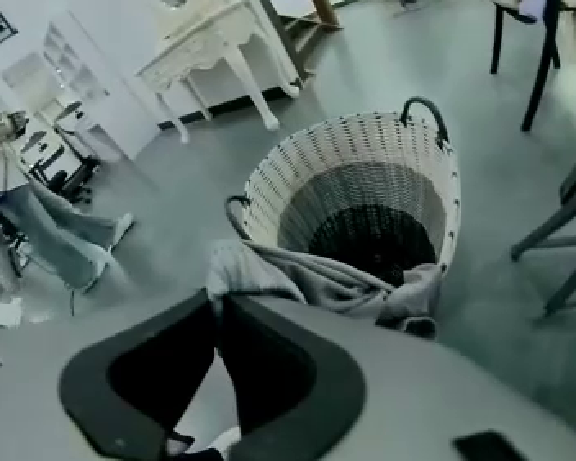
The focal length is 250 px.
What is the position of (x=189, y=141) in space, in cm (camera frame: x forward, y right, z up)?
(199.5, -87.6, 78.6)

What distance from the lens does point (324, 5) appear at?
6.847 feet

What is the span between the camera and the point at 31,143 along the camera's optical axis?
2108mm

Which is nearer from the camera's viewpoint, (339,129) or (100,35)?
(339,129)

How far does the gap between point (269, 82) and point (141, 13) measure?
4.288 feet

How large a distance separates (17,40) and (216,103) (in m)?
4.09

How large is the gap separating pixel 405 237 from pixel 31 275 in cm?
299.0

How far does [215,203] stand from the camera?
1282mm

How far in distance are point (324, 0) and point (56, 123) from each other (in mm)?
4193

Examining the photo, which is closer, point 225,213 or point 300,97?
point 225,213

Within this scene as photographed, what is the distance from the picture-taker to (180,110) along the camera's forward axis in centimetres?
221.1

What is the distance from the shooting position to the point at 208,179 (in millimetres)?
1466

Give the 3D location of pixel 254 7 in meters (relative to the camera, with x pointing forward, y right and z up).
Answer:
(1.158, -0.138, 1.389)

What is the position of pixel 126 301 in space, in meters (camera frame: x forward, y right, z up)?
(1.086, -0.770, -0.396)

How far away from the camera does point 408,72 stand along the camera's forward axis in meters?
1.26

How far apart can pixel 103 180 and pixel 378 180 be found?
3.00 meters

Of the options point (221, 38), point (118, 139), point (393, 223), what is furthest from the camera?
point (118, 139)

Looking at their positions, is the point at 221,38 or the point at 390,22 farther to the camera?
the point at 390,22

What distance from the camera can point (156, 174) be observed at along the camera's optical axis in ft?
6.11

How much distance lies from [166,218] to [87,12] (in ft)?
7.75

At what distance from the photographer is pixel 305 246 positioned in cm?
73.5

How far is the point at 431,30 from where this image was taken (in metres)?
1.45

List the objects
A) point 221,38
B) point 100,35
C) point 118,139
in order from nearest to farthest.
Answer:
point 221,38, point 100,35, point 118,139
